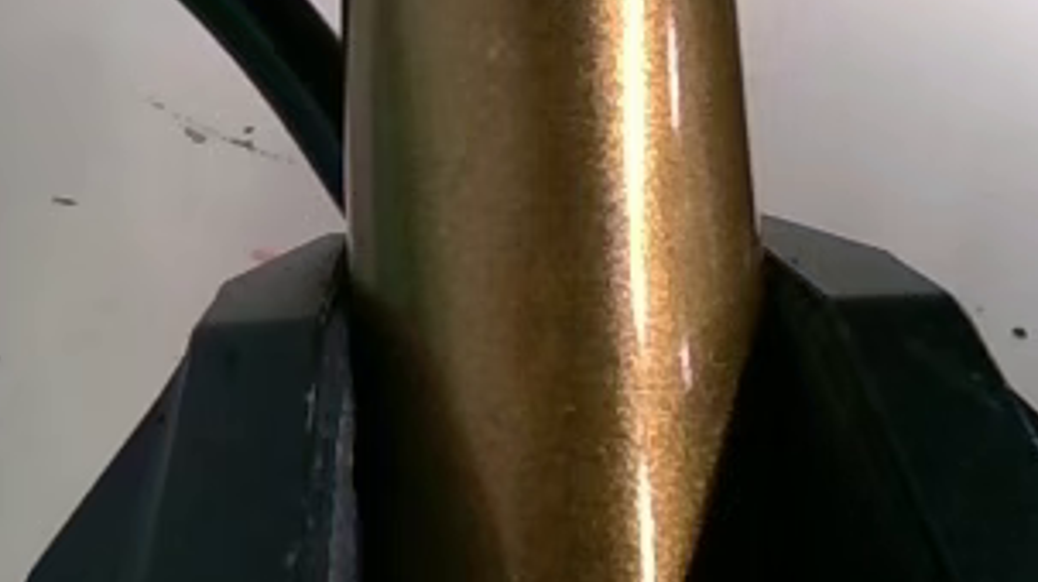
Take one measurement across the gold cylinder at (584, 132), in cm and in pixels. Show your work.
True size ≈ 2.3 cm
Endpoints: (351, 139), (741, 128)
Size in the image = √((741 − 351)² + (139 − 128)²) = 390 px
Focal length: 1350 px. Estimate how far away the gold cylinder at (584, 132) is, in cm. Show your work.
Distance = focal length × true size / size in the image = 1350 × 2.3 / 390 = 8.0 cm
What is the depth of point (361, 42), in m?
0.08
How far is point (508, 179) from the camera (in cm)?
7.4
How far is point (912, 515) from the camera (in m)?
0.06
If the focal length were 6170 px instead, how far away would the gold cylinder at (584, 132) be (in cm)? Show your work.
Distance = focal length × true size / size in the image = 6170 × 2.3 / 390 = 36.4 cm
